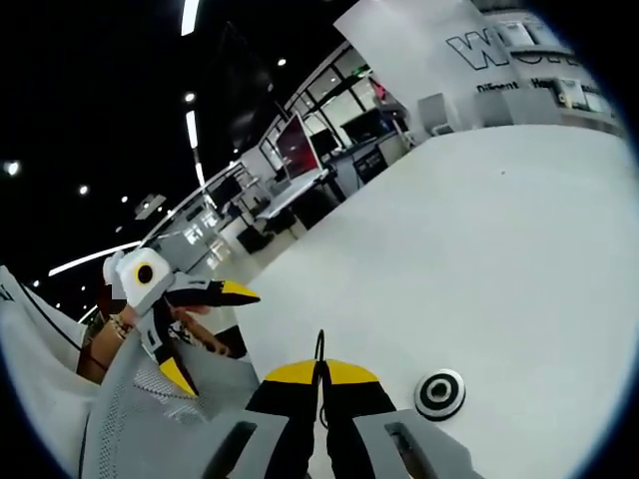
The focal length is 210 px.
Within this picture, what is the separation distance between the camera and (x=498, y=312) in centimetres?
14.8

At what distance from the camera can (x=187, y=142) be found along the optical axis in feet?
9.975

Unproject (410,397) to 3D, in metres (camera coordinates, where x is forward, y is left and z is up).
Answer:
(0.142, -0.078, -0.122)

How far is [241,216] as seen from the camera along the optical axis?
12.388 feet

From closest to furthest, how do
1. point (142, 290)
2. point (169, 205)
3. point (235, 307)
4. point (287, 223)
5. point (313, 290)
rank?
point (142, 290) < point (313, 290) < point (235, 307) < point (287, 223) < point (169, 205)

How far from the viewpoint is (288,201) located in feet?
2.164

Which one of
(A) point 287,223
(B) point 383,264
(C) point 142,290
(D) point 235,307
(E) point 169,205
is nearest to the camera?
(C) point 142,290

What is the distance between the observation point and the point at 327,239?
0.511 meters

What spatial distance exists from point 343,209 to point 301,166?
11.65 inches

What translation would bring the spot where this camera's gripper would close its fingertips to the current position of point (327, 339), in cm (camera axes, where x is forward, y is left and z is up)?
(12.9, -0.5, -4.4)

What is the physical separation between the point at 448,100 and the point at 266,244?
11.783ft

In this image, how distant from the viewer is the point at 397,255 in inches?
12.27

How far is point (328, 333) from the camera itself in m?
0.262

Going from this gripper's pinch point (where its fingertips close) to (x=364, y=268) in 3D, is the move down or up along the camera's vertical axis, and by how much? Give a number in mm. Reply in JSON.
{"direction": "up", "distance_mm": 42}

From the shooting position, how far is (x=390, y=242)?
35.0 centimetres

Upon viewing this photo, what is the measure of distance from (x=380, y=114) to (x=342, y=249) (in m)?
2.401

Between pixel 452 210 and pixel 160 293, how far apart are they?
46.7 cm

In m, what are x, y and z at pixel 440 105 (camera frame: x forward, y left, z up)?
(1.466, -1.207, 1.532)

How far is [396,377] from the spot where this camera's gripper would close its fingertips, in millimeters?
93

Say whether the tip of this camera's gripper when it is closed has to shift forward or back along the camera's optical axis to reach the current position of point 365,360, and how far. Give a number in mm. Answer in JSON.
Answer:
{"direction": "forward", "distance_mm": 75}

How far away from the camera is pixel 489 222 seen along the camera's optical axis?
24.2cm

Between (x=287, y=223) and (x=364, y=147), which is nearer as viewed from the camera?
(x=364, y=147)

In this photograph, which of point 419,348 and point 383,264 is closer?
point 419,348

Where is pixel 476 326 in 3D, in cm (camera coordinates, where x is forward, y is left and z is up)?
(15.5, -14.9, -6.7)

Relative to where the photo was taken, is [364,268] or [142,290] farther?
[364,268]

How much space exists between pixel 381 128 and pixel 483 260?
108.02 inches
